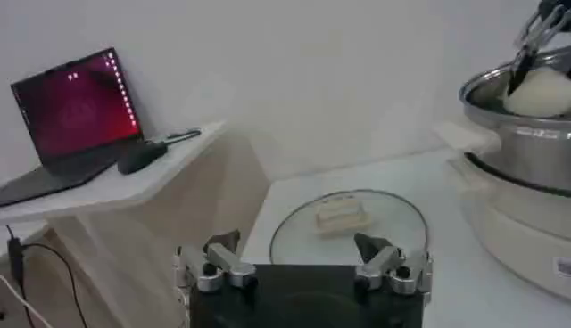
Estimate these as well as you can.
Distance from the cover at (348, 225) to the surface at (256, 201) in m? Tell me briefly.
0.432 metres
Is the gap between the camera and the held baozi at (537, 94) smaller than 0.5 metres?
yep
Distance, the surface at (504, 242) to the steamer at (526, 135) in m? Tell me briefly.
~0.161 metres
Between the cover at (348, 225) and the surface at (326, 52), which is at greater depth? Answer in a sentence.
I think the surface at (326, 52).
